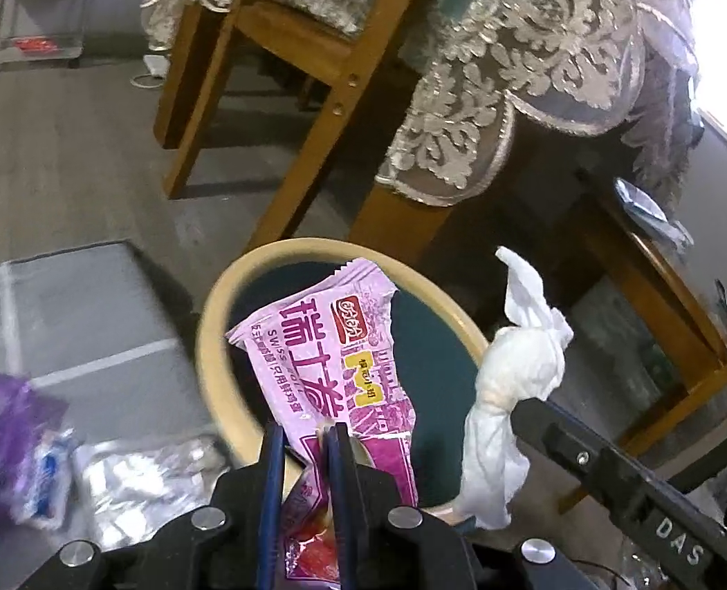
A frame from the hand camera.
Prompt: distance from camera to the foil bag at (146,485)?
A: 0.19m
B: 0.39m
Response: A: 0.19m

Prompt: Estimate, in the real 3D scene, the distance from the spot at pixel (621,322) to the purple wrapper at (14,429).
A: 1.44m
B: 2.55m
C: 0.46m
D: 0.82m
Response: A: 1.44m

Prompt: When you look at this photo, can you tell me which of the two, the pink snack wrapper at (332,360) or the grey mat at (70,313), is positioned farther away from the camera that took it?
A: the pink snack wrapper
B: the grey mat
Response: B: the grey mat

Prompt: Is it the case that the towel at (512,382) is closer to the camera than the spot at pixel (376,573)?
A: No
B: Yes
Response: A: No

